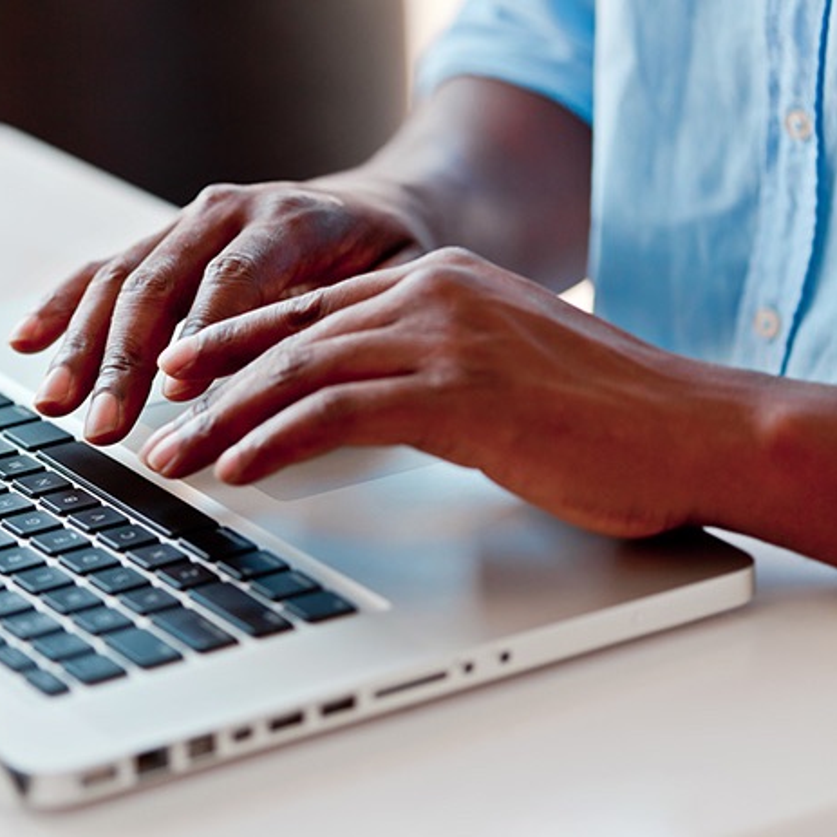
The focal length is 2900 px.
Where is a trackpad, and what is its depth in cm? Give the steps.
Pixel: (315, 469)
Edge pixels: (141, 422), (434, 461)
Size in pixels = √((434 − 141)² + (461 − 422)²) = 296 px
True size ≈ 10.9 cm
Depth = focal length × true size ÷ size in pixels = 2900 × 10.9 ÷ 296 = 106.8 cm
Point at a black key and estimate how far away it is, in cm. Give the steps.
Pixel: (129, 489)
Edge pixels: (49, 447), (208, 528)
Size in pixels = √((208 − 49)² + (528 − 447)²) = 178 px
True size ≈ 6.5 cm
Depth = focal length × true size ÷ size in pixels = 2900 × 6.5 ÷ 178 = 105.9 cm
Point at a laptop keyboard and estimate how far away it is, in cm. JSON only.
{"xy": [47, 537], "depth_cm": 100.8}
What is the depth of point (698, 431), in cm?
100.1
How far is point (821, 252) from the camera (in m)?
1.309
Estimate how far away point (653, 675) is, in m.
0.960
